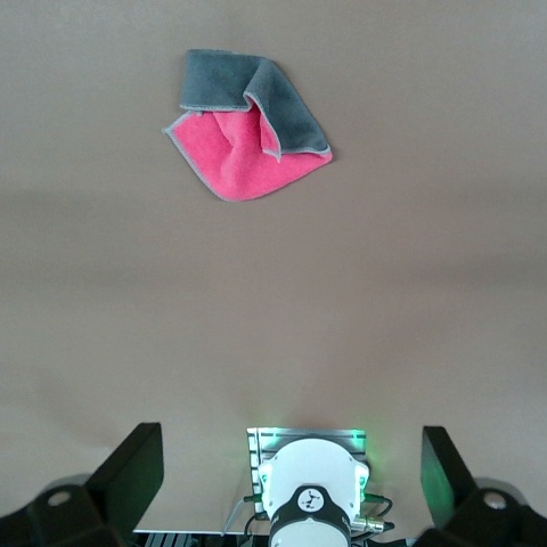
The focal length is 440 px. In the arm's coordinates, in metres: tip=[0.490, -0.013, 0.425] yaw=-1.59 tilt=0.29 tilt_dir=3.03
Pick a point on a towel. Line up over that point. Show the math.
Towel: pixel (247, 136)
Going straight down, the gripper lands at: (321, 188)
Error right in the image ≈ -0.084 m
Error up in the image ≈ 0.067 m
Image right, in the arm's axes = (cos(yaw), sin(yaw)) = (cos(-1.59), sin(-1.59)) = (-0.019, -1.000)
Image up, in the arm's axes = (-sin(yaw), cos(yaw)) = (1.000, -0.019)
Move = error right × image right + error up × image up = -0.084 × (-0.019, -1.000) + 0.067 × (1.000, -0.019) = (0.069, 0.083) m
Goal = tip + move = (0.490, -0.013) + (0.069, 0.083) = (0.559, 0.070) m
Distance to move = √(0.069² + 0.083²) = 0.108 m
Lined up before the move (within 0.02 m)? 0.108 ≥ 0.02, so no
